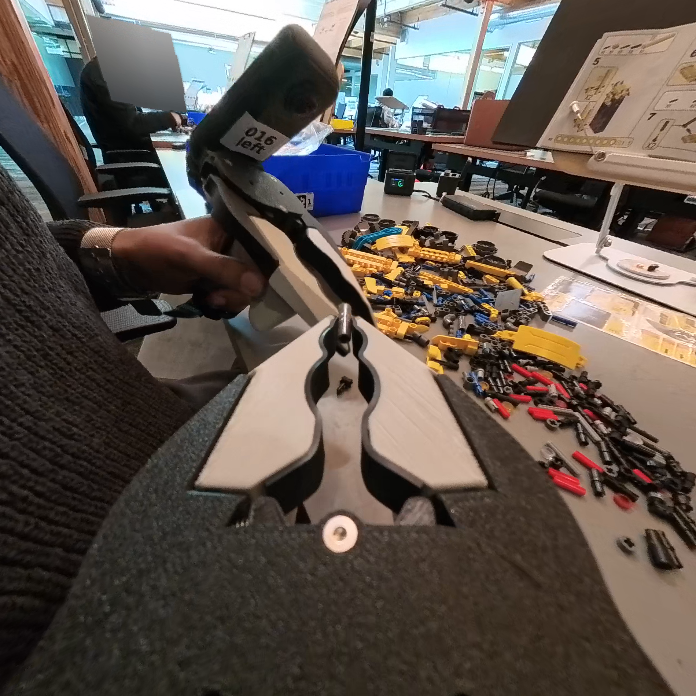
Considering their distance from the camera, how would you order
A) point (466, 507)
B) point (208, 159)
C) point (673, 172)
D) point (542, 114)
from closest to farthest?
1. point (466, 507)
2. point (208, 159)
3. point (673, 172)
4. point (542, 114)

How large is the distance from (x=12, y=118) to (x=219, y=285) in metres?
1.214

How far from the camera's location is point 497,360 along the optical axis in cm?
25.5

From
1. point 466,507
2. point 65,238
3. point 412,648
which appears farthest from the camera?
point 65,238

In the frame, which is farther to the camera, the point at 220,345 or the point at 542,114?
the point at 220,345

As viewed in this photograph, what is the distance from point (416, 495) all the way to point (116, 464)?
168mm

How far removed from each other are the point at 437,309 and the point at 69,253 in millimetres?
316

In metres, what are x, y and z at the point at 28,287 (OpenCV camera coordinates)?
(-0.157, -0.030, 0.145)

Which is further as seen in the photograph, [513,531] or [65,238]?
[65,238]

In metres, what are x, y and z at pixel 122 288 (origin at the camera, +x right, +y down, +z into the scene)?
(-0.178, -0.047, 0.234)

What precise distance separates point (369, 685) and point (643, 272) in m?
0.581

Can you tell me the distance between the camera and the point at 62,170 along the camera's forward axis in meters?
0.982

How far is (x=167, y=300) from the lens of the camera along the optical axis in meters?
0.373

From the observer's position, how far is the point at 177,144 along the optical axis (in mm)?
1479

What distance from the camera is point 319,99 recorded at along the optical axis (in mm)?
187

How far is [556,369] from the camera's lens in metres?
0.252

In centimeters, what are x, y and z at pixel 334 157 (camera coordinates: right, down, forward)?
(-2.4, -32.8, 50.5)

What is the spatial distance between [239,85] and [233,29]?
6.666 meters

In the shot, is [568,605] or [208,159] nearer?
[568,605]

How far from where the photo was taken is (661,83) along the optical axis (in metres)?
0.329

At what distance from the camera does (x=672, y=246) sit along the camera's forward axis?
2.935m

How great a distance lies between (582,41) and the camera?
38.5 centimetres

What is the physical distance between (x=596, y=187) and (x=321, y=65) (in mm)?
2150
